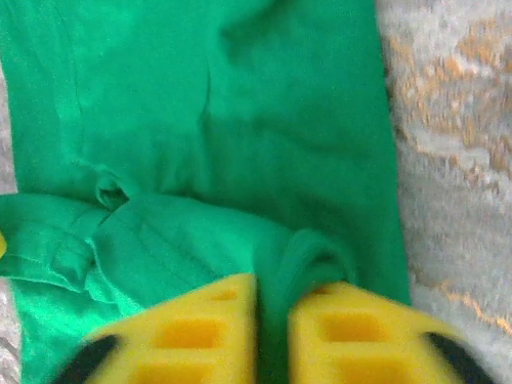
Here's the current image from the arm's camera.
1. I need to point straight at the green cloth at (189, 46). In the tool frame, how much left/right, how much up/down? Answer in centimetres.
left: 3.3cm, up: 3.6cm
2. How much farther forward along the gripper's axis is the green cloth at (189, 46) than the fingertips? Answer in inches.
about 3.9in
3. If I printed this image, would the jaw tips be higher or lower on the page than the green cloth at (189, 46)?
lower
